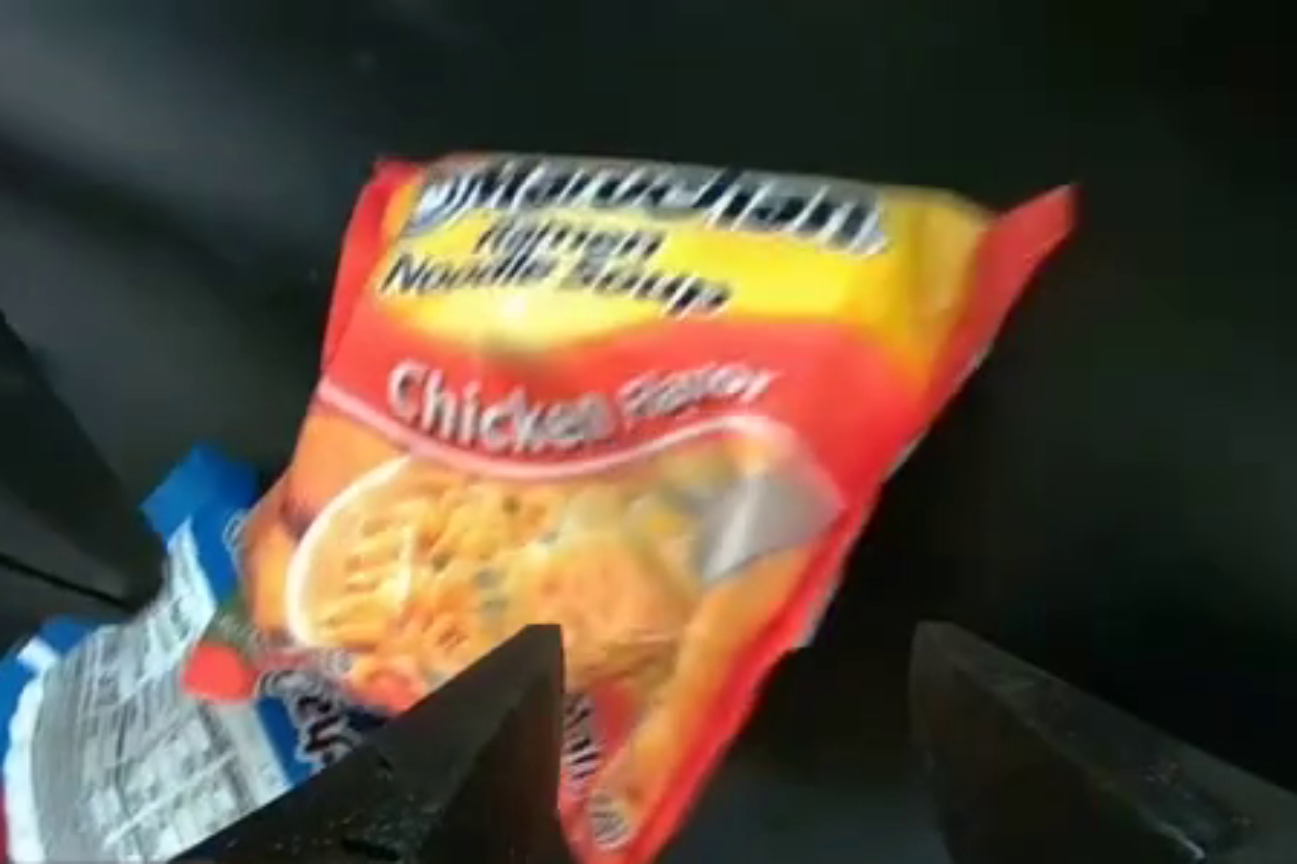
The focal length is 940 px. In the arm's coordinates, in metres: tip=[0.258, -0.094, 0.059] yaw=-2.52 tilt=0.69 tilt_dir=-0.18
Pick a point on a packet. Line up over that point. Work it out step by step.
Packet: pixel (622, 466)
Where the gripper would land: (904, 659)
Offset right in the picture: about -0.031 m
Offset up in the picture: about 0.029 m
Picture right, in the arm's axes = (cos(yaw), sin(yaw)) = (cos(-2.52), sin(-2.52)) = (-0.813, -0.582)
Picture up, in the arm's axes = (-sin(yaw), cos(yaw)) = (0.582, -0.813)
Move = offset right * picture right + offset up * picture up = -0.031 * (-0.813, -0.582) + 0.029 * (0.582, -0.813) = (0.042, -0.006) m
Target = tip + move = (0.258, -0.094) + (0.042, -0.006) = (0.300, -0.100) m
Distance to move = sqrt(0.042^2 + (-0.006)^2) = 0.042 m
Lined up to begin with (within 0.02 m)? 0.042 >= 0.02, so no
